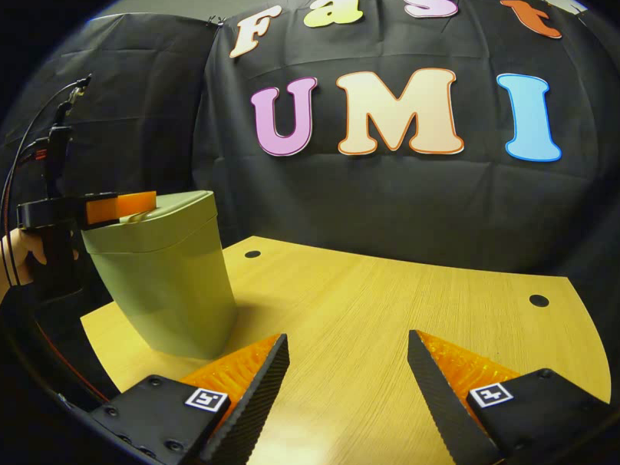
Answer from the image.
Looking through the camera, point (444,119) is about 51.4 cm away.
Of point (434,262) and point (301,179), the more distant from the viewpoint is point (301,179).
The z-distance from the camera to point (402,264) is 63.7 cm.
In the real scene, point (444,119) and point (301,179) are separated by 46.7 cm, point to point.
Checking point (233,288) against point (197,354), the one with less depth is point (197,354).
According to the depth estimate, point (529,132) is 40.0 cm from the camera.
